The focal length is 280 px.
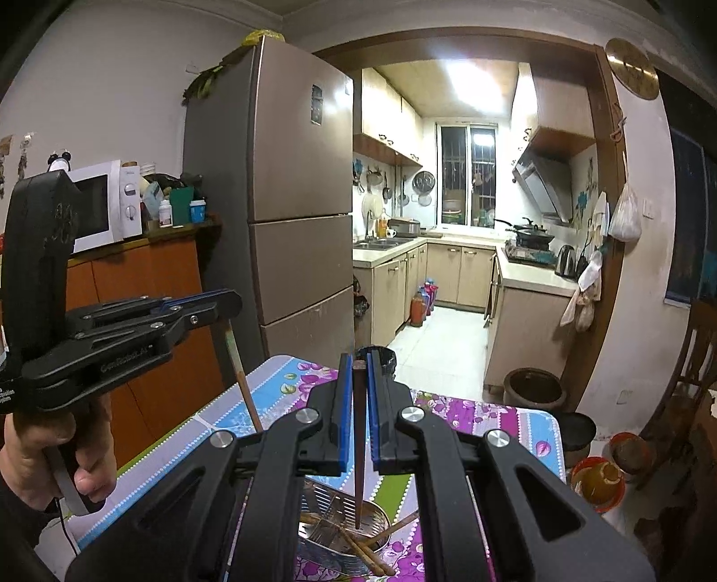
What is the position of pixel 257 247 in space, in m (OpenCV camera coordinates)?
(-0.319, -0.154, 0.811)

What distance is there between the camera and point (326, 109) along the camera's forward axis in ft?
3.004

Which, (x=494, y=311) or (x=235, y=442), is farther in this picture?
(x=494, y=311)

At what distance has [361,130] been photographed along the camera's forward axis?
163.1cm

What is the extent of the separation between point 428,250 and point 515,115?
1736 millimetres

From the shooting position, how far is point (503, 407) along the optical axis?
0.531m

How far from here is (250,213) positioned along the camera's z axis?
78.5 cm

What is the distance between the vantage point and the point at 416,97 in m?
2.210

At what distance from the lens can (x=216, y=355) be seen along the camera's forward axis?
103.4 cm

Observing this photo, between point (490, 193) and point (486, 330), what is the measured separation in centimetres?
168.8

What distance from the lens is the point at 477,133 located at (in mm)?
2709

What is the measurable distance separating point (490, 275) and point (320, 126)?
7.756 ft

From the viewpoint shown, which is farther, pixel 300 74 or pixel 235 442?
pixel 300 74

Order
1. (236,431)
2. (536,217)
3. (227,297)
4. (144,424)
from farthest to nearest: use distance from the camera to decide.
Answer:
(536,217), (144,424), (236,431), (227,297)

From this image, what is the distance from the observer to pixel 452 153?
9.615ft

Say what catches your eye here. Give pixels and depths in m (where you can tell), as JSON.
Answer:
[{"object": "orange cabinet", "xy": [135, 287], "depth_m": 0.652}, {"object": "tall fridge", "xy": [278, 215], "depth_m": 0.856}, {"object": "microwave", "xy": [101, 204]}, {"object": "dark brown chopstick", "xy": [359, 452]}]

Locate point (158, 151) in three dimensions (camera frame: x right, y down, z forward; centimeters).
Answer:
(-91.0, -65.8, 86.3)

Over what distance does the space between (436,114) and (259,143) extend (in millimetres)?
2882
